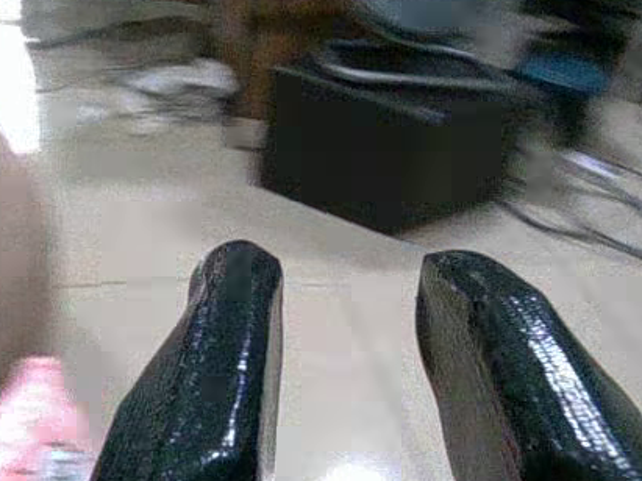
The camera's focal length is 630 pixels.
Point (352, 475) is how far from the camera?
Its depth is about 910 millimeters.
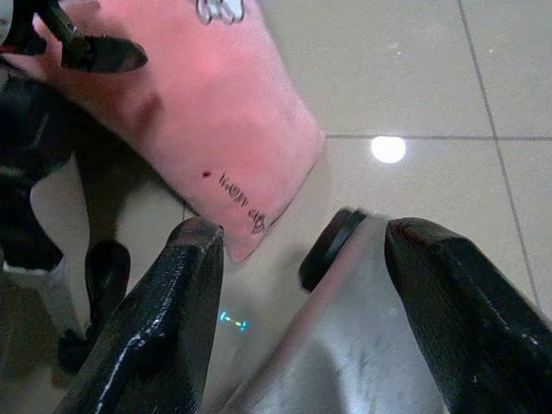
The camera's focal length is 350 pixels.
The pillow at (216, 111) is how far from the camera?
Its depth is about 403 millimeters.
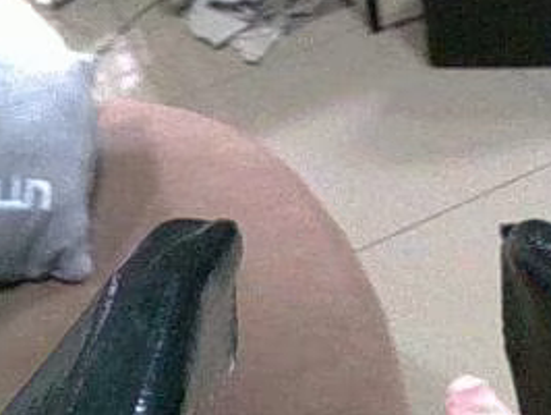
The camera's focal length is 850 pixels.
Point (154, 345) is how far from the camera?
Its depth is about 71 millimeters.
